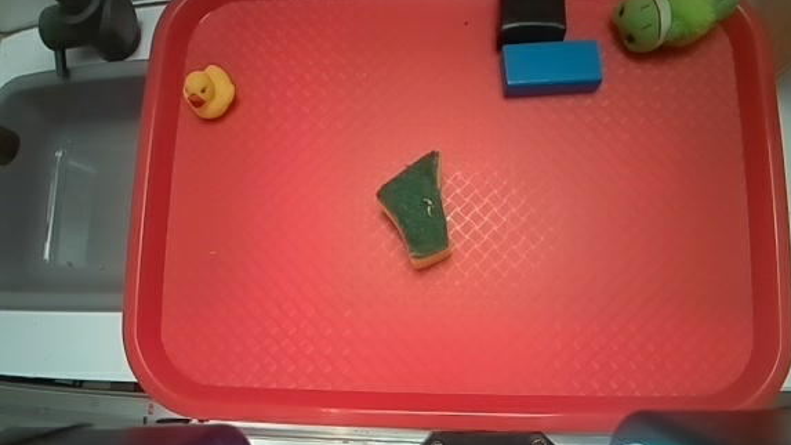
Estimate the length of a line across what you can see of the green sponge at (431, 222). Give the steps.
Actual size ≈ 5.4 cm
Edge pixels: (404, 170), (449, 254)
Apparent size = √((449 − 404)² + (254 − 170)²) = 95 px
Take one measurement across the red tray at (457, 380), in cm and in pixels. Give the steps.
Actual size ≈ 41.0 cm
Edge pixels: (134, 195), (784, 195)
Apparent size = 784 − 134 = 650 px
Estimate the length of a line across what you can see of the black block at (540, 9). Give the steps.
Actual size ≈ 4.0 cm
Edge pixels: (500, 9), (565, 9)
Apparent size = 565 − 500 = 65 px
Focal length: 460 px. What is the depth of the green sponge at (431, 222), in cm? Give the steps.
Depth = focal length × actual size / apparent size = 460 × 5.4 / 95 = 26.1 cm
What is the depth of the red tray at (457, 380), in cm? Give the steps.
Depth = focal length × actual size / apparent size = 460 × 41.0 / 650 = 29.0 cm
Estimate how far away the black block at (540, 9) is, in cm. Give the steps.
Depth = focal length × actual size / apparent size = 460 × 4.0 / 65 = 28.3 cm
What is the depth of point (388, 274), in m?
0.286
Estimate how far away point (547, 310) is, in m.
0.279
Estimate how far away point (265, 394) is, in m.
0.279
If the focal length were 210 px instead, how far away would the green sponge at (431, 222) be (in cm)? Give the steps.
Depth = focal length × actual size / apparent size = 210 × 5.4 / 95 = 11.9 cm
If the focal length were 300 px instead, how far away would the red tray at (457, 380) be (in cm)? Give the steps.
Depth = focal length × actual size / apparent size = 300 × 41.0 / 650 = 18.9 cm
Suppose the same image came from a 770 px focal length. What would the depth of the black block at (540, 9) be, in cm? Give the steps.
Depth = focal length × actual size / apparent size = 770 × 4.0 / 65 = 47.4 cm
